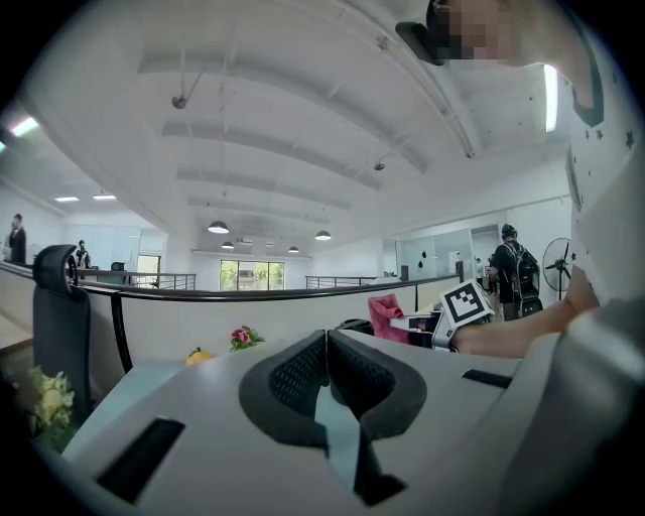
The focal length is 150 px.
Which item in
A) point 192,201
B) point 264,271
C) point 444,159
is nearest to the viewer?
point 444,159

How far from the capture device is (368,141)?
2.662m

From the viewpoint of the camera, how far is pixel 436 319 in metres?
0.217

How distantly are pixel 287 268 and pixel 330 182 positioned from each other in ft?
11.674

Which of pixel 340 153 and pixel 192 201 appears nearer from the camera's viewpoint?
pixel 340 153

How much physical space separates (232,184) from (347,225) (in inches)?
161.51

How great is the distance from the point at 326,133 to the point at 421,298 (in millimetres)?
3208

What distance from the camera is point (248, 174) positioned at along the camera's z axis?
11.886ft

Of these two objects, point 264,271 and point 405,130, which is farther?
point 264,271

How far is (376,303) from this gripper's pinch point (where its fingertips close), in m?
0.238

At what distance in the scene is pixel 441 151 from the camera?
2.487 m

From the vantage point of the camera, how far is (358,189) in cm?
456.4

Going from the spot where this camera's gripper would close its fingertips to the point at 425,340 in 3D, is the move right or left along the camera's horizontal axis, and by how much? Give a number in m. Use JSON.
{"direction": "right", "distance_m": 0.184}

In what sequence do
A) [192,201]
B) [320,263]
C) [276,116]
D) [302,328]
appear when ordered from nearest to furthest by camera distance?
1. [302,328]
2. [276,116]
3. [192,201]
4. [320,263]

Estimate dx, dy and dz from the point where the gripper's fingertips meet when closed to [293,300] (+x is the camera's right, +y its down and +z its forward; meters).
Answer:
(-0.134, 0.144, 0.525)

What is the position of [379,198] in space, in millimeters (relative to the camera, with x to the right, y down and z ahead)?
(1797, -1823, 4522)

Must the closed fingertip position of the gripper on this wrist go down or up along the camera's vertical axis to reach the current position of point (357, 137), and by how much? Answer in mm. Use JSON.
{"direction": "up", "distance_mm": 2434}

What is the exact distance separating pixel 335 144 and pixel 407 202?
2408mm

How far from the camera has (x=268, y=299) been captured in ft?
1.921

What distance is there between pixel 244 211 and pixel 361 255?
436.9 centimetres

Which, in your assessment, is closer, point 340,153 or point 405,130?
point 405,130

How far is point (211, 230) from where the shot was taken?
10.712 feet

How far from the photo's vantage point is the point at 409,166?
3.134 metres

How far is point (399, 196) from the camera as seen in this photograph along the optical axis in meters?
3.925

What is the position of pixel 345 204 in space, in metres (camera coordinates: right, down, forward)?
(0.828, -1.910, 5.487)

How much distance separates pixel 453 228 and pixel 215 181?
714.6 centimetres

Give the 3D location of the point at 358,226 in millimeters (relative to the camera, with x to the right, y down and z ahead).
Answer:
(1255, -1031, 5286)
